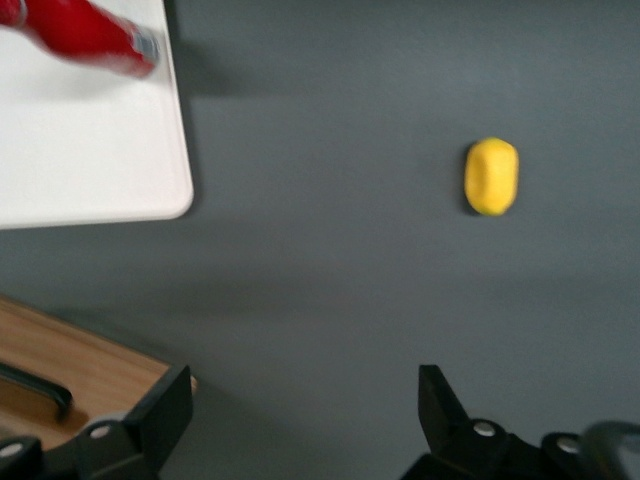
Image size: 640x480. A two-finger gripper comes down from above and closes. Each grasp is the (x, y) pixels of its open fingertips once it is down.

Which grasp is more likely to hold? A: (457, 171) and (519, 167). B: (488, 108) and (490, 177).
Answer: A

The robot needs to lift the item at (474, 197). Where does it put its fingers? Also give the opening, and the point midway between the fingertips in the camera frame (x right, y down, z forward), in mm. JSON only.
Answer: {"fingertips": [[455, 176], [520, 175]], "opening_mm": 72, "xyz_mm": [178, -70, 418]}

